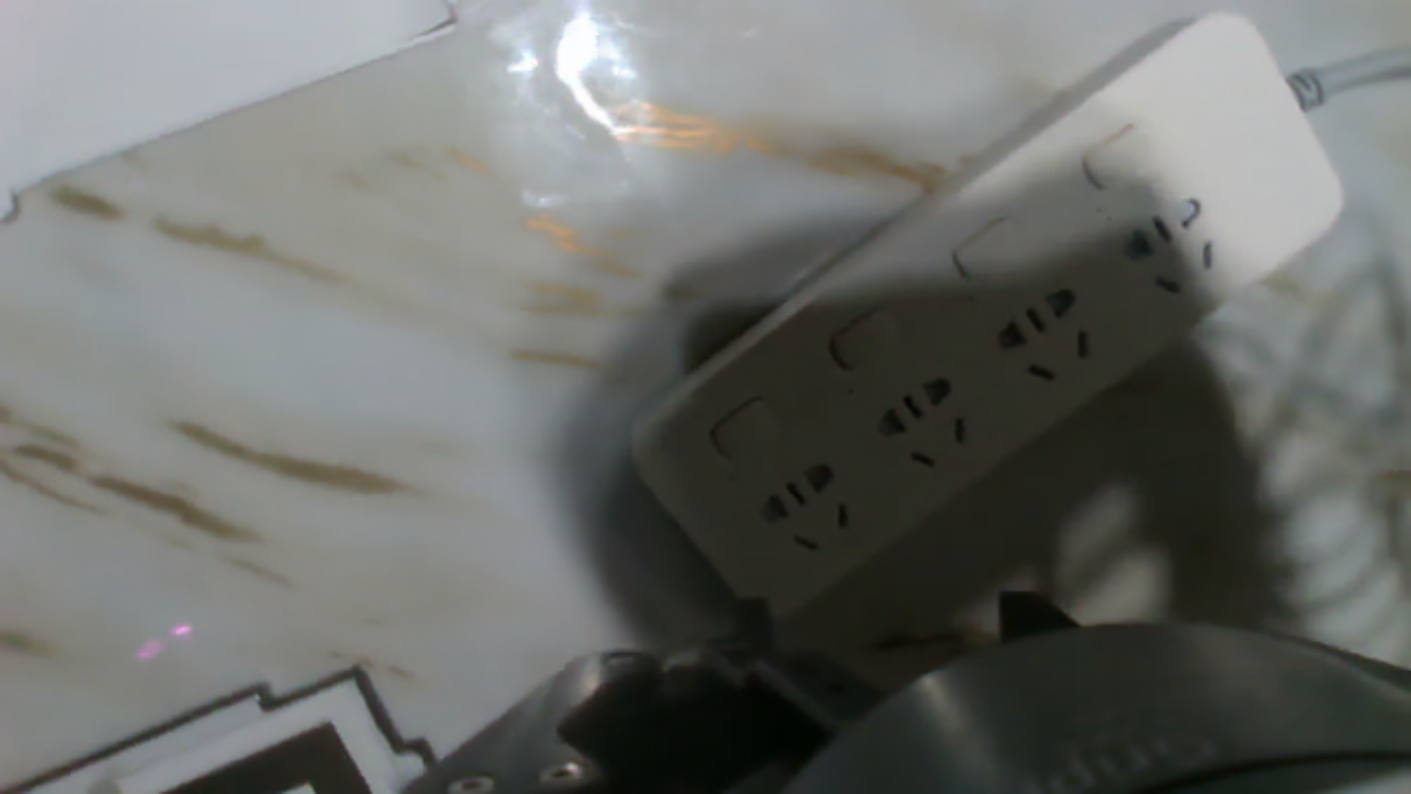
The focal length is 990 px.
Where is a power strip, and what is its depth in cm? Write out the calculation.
Position in the image: (1158, 190)
Endpoints: (685, 527), (1292, 95)
Span in the image = sqrt((1292 - 685)**2 + (527 - 95)**2) = 745 px
Real span ~ 20.7 cm
Depth = focal length * real span / span in the image = 990 * 20.7 / 745 = 27.5 cm
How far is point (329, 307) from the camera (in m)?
0.297
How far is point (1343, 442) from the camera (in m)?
0.329
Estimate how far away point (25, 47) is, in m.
0.276
